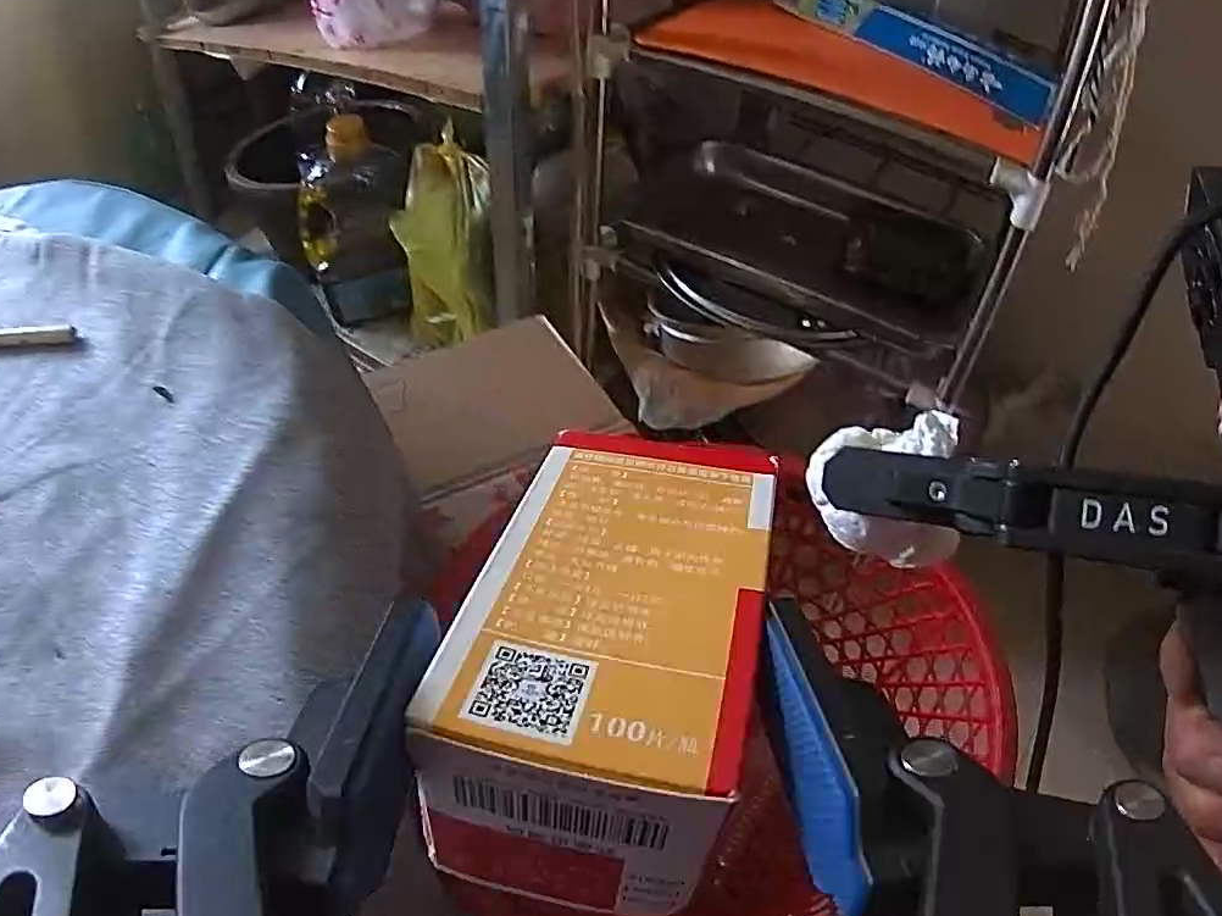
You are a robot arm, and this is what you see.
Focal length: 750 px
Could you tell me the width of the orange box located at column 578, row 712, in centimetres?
around 4.4 cm
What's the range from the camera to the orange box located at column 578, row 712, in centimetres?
around 9.4 cm
